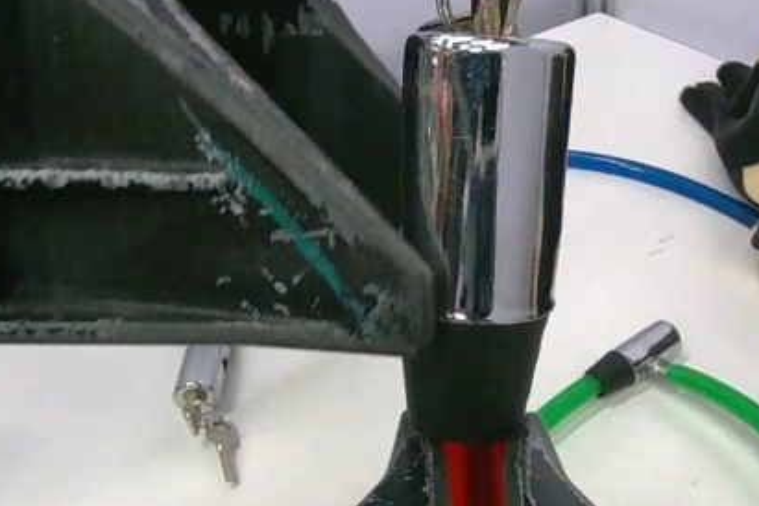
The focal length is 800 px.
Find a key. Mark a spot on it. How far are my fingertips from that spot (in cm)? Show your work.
Where the fingertips would meet: pixel (484, 426), depth ≈ 15.0 cm
Key: pixel (222, 434), depth ≈ 41.7 cm
Ahead = object depth - fingertip depth = 41.7 - 15.0 = 26.7 cm
Right of the fingertips ≈ -14.0 cm
Down from the fingertips ≈ 3.5 cm
Distance = √(ahead² + right² + down²) = √(26.7² + (-14.0)² + 3.5²) = 30.4 cm
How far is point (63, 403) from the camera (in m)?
0.45
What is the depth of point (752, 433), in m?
0.41
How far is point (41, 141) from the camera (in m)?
0.12
